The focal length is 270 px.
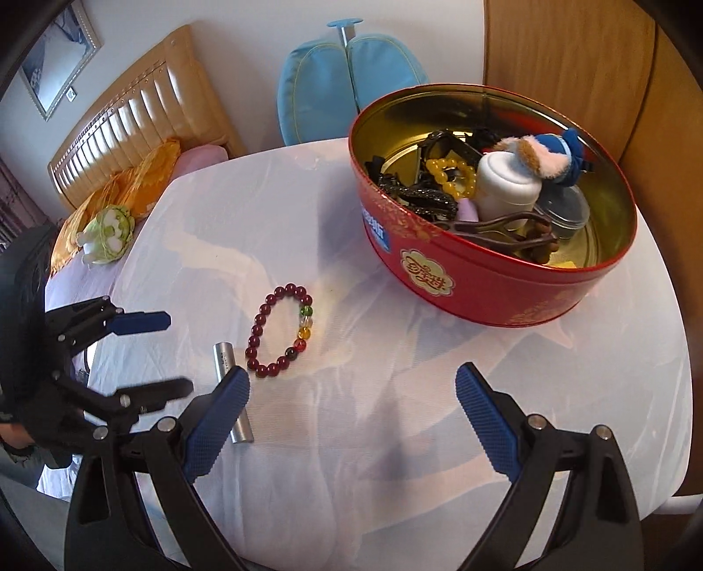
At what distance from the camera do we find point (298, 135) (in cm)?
62.5

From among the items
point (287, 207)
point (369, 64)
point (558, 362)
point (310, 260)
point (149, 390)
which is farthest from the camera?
point (369, 64)

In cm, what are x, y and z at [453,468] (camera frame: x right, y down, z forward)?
(6.7, 11.9, 14.6)

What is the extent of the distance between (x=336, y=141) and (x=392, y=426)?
348 mm

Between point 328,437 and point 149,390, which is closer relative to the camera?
point 149,390

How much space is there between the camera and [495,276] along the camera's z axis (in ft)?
0.44

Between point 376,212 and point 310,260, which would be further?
point 310,260

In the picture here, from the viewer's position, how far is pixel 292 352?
200 mm

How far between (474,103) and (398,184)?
17.6 centimetres

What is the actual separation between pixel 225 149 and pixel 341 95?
644 mm

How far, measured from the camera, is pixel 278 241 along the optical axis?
0.26 m

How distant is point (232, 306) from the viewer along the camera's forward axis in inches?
9.28

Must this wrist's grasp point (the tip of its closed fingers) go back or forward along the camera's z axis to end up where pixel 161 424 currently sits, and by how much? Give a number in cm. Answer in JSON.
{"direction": "back", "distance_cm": 6.7}

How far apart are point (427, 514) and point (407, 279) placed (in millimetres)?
177

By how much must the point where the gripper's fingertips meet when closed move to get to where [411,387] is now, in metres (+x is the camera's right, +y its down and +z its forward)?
(0.039, 0.030, 0.049)

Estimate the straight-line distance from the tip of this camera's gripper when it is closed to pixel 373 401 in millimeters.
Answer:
64

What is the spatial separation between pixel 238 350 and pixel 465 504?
0.709 ft

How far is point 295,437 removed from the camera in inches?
6.84

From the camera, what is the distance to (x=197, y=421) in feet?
0.23

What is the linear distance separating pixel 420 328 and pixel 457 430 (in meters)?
0.08

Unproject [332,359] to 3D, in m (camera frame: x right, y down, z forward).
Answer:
(-0.016, 0.050, 0.198)

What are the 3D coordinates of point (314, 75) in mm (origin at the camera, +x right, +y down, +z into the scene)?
(-102, -551, 515)

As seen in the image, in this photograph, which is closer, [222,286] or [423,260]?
[423,260]

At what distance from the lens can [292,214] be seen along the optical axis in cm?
27.7

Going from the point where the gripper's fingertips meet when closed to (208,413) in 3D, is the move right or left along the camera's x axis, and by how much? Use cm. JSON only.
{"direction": "left", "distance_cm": 5.0}

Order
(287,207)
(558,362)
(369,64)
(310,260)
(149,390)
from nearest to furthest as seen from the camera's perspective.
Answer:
1. (149,390)
2. (558,362)
3. (310,260)
4. (287,207)
5. (369,64)

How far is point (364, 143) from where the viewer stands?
8.72 inches
